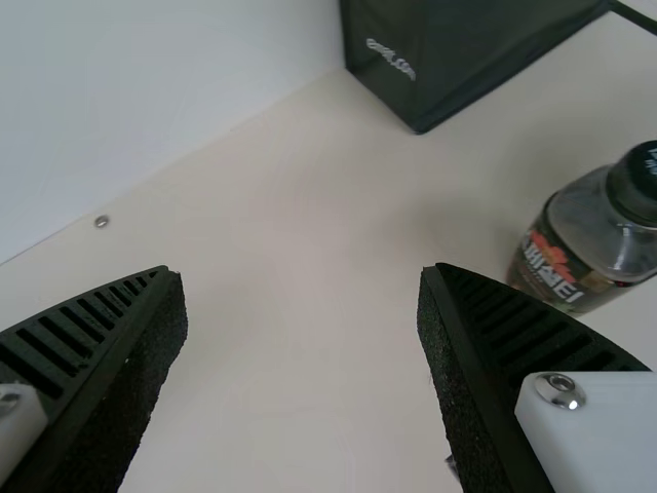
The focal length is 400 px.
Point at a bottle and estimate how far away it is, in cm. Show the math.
Pixel: (585, 241)
Endpoints: (567, 185), (626, 291)
Span in the image = sqrt((626 - 567)^2 + (291 - 185)^2) = 121 px
Real span ≈ 6.8 cm
Depth = focal length * real span / span in the image = 400 * 6.8 / 121 = 22.5 cm
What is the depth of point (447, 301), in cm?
10.0
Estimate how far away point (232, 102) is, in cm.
41.9
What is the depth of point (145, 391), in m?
0.091
